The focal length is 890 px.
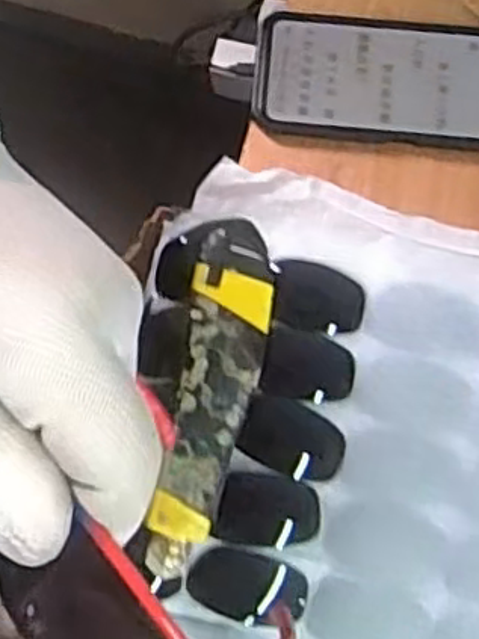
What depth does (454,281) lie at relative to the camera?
17.65 inches

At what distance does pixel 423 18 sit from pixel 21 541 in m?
0.492

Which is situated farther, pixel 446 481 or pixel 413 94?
pixel 413 94

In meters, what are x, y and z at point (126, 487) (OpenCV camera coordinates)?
(-0.026, 0.038, 0.207)

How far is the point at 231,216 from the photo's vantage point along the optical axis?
454 millimetres

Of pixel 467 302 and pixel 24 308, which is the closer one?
pixel 24 308

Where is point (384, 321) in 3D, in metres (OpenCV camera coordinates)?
(0.071, 0.000, 0.451)

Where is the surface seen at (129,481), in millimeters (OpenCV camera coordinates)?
(-25, 37, 207)

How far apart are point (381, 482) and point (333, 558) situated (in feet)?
0.139

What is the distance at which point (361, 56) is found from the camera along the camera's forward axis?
56.8 cm

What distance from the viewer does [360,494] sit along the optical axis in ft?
1.458

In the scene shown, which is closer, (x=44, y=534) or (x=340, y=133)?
(x=44, y=534)

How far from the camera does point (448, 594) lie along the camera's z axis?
0.443 meters

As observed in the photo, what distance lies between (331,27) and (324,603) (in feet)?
1.140

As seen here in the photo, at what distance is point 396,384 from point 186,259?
123mm

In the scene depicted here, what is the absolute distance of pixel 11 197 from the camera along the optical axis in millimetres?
215

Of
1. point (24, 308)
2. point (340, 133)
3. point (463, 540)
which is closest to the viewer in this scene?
point (24, 308)

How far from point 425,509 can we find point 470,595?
0.042m

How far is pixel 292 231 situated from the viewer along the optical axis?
17.86 inches

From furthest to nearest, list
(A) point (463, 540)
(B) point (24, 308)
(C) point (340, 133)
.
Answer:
(C) point (340, 133)
(A) point (463, 540)
(B) point (24, 308)

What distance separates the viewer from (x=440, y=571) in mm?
444

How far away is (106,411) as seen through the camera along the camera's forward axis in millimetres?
202

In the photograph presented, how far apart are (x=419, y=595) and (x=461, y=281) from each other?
0.149m
